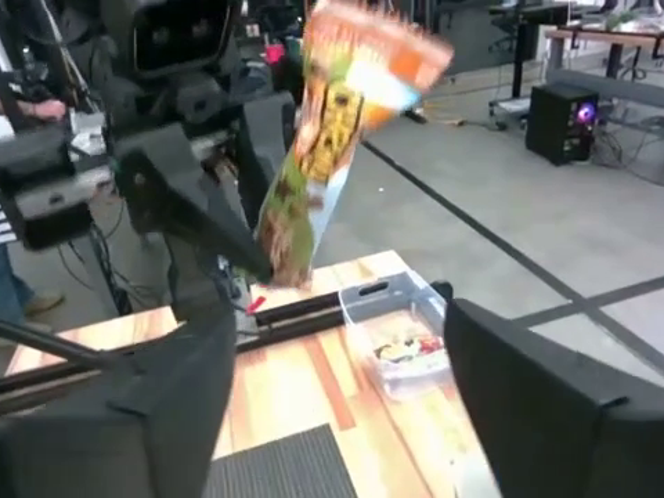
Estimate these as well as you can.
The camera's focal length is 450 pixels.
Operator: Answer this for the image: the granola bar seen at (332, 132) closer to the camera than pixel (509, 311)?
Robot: yep
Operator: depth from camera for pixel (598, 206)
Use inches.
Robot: Close to 111.2 in.
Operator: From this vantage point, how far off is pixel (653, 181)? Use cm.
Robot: The depth is 304.9 cm.
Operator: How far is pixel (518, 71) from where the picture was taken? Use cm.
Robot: Pixel (518, 71) sits about 441.0 cm away.
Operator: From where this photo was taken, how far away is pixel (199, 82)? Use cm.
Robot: Somewhere near 21.0 cm.
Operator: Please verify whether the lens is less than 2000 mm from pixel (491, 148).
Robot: nope
